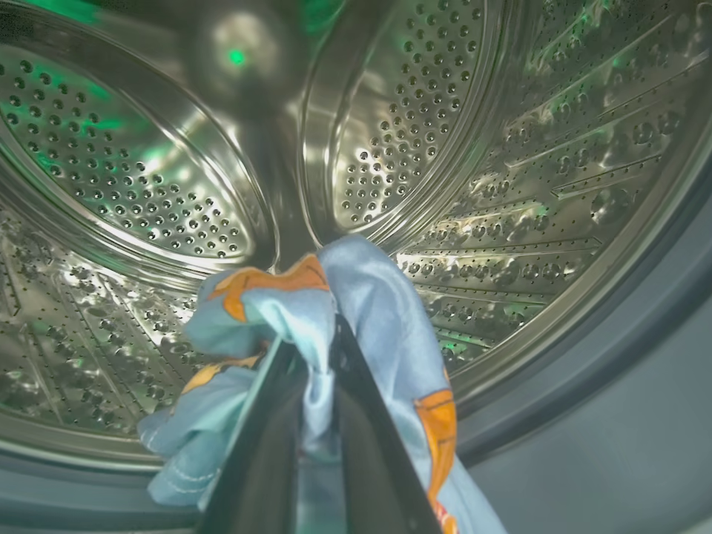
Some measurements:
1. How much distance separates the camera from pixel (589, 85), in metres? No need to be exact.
0.28 m.
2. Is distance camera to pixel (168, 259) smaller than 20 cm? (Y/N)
N
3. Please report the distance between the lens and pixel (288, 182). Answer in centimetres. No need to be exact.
About 37 cm.
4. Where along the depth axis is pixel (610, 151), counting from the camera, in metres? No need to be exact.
Roughly 0.27 m.
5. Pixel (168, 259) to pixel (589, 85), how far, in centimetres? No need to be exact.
Somewhere around 42 cm.
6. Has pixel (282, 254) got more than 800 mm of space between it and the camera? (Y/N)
N
